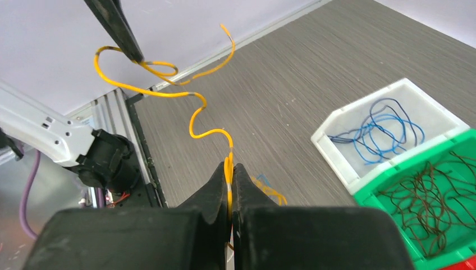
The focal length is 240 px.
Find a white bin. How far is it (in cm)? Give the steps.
Location: (442, 126)
Opposite edges: (328, 161), (435, 100)
Apparent span = sqrt((435 - 328)^2 + (161 - 100)^2) = 123 px
Physical span: about 18.6 cm
Distance from the camera = focal length * physical span / apparent span = 240 * 18.6 / 123 = 36.3 cm
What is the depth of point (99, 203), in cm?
49.9
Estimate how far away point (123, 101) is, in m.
0.664
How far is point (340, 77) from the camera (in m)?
0.540
